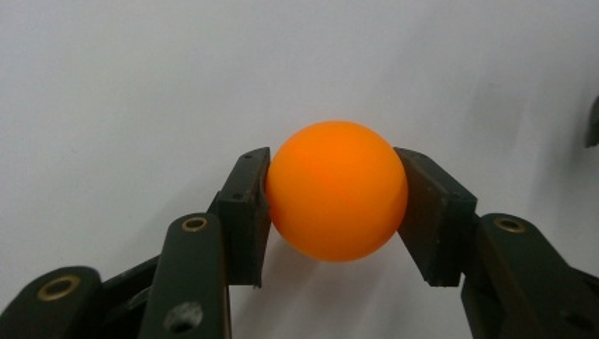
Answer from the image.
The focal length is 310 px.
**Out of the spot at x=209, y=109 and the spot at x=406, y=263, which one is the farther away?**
spot at x=209, y=109

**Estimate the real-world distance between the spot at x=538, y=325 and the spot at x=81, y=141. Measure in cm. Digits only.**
16.4

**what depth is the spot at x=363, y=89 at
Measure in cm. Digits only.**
16.8

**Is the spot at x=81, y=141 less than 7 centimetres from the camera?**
no

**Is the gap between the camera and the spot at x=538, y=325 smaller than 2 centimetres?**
no

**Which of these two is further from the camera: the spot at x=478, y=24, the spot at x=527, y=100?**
spot at x=478, y=24

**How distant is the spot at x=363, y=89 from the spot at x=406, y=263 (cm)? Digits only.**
9.4

